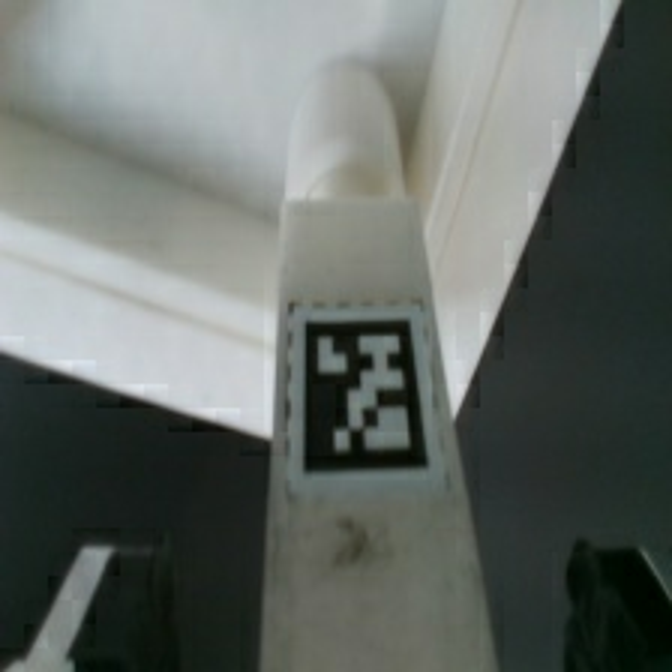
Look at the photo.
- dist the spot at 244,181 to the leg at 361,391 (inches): 3.1
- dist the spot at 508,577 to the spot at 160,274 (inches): 7.4
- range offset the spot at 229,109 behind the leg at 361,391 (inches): 2.2
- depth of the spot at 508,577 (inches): 9.3
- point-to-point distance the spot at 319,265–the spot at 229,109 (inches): 2.3
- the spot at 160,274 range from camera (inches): 5.1
